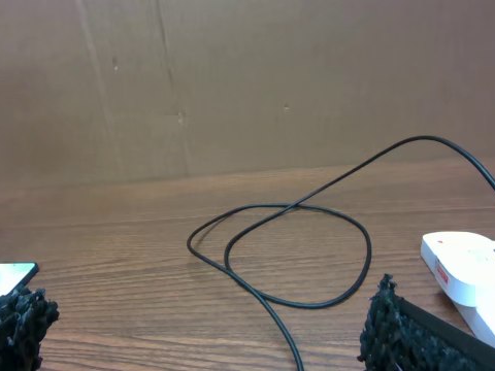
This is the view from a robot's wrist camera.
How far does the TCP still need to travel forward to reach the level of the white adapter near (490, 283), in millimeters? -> 130
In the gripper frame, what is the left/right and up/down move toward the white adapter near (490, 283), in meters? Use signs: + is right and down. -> [+0.216, +0.105]
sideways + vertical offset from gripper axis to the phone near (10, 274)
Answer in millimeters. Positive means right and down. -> [-264, +221]
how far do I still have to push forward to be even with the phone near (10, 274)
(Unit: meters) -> 0.277
